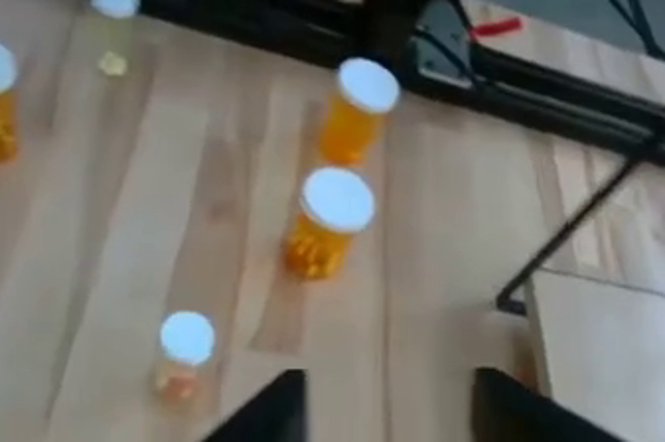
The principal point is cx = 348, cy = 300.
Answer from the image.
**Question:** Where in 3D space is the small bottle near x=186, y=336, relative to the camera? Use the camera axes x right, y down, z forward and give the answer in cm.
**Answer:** (-7.7, 2.1, 31.5)

